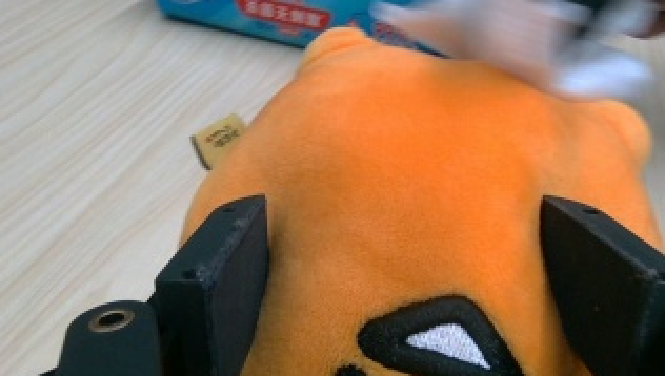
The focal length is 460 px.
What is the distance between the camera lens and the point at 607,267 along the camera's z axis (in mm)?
72

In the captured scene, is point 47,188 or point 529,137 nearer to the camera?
point 529,137

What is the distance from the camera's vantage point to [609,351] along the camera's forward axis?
70 millimetres

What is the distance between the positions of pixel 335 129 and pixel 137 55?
0.749ft

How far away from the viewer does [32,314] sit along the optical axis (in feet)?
0.55

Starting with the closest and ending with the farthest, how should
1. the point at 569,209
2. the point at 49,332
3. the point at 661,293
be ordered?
the point at 661,293
the point at 569,209
the point at 49,332

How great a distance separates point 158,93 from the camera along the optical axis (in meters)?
0.26

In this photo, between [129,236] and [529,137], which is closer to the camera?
[529,137]

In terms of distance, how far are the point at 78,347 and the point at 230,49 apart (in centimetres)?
26.3

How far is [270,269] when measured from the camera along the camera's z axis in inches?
3.50

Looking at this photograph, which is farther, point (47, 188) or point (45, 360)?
point (47, 188)

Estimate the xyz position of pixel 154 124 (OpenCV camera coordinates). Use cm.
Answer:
(-9.1, -3.2, 24.1)

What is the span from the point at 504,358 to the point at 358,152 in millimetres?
53

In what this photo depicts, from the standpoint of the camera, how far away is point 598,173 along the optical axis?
4.07 inches

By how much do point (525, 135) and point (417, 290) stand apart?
50 millimetres

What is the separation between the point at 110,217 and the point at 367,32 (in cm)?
17.2

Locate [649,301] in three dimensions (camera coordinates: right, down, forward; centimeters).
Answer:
(4.7, 1.7, 6.3)

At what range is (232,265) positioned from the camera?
73 millimetres

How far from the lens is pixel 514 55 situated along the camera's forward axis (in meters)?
0.12

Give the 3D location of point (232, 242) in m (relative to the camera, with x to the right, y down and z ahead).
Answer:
(-0.016, 0.009, 0.074)

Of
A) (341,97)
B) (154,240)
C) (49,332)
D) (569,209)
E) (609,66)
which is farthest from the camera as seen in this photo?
(154,240)

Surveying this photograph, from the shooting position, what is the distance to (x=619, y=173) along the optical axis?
0.11 meters

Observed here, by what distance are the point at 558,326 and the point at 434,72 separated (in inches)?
2.83
